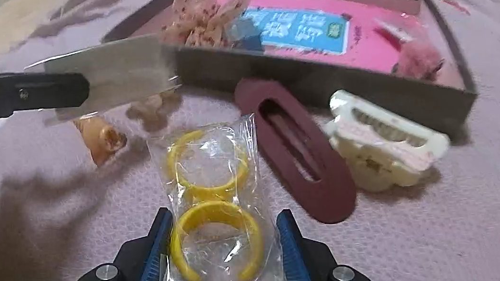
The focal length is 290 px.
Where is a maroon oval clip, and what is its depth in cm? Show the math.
Pixel: (294, 146)
Edges: (270, 167), (321, 129)
Span in pixels = sqrt((321 - 270)**2 + (167 - 129)**2) = 64 px
True span ~ 3.7 cm
Depth = focal length * true span / span in pixels = 290 * 3.7 / 64 = 16.8 cm
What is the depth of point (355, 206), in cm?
14.7
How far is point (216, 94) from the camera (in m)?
0.220
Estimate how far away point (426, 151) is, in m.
0.133
